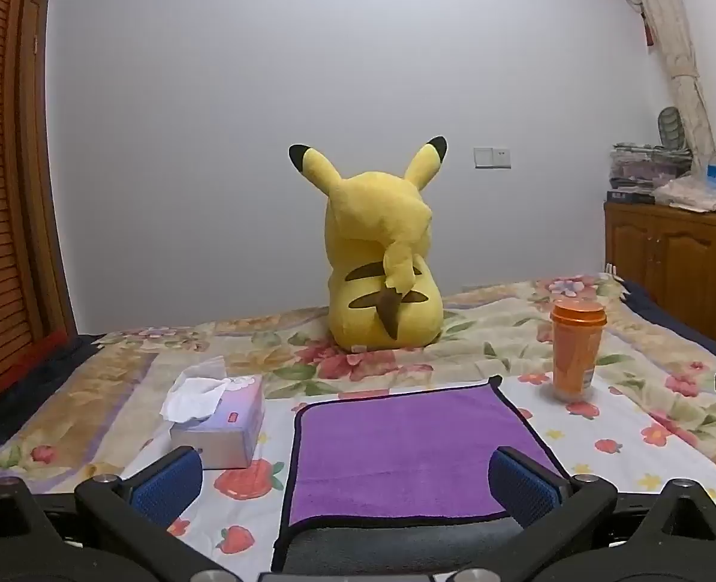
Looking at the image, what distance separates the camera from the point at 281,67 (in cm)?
168.2

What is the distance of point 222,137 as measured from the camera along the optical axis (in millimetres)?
1720

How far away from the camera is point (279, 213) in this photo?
1.811 meters

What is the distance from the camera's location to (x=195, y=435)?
0.459 m

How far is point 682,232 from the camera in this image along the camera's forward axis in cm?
136.8

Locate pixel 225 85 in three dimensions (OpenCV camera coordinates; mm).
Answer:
(-540, -874, 1674)

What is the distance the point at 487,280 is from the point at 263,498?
1700 millimetres

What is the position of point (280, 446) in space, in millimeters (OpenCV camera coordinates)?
(-95, 189, 517)

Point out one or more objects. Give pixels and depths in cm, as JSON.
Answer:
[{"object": "yellow plush toy", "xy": [382, 255], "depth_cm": 85.6}, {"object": "cluttered wooden sideboard", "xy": [715, 267], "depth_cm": 120.1}, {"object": "floral bed", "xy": [696, 422], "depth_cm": 47.6}]

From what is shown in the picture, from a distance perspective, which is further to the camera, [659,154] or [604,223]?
[604,223]

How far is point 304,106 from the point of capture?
172.9 centimetres

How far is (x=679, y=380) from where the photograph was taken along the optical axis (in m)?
0.614

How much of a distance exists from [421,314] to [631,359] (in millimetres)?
419

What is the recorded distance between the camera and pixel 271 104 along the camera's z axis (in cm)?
171.2

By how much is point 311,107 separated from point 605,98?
1.392m

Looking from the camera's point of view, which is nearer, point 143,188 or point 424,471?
point 424,471

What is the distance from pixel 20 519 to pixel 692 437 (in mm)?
645

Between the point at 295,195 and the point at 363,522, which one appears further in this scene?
the point at 295,195
